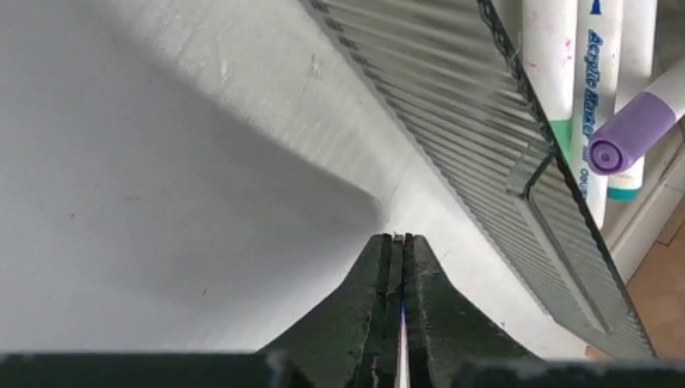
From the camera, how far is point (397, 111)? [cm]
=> About 14.1 cm.
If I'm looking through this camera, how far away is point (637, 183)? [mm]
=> 192 mm, roughly.
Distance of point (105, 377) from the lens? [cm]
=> Roughly 3.5 cm.
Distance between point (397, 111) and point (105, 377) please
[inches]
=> 4.4 in or so.
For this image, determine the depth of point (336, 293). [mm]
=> 104 mm, roughly.
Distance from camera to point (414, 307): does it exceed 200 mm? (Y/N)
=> N
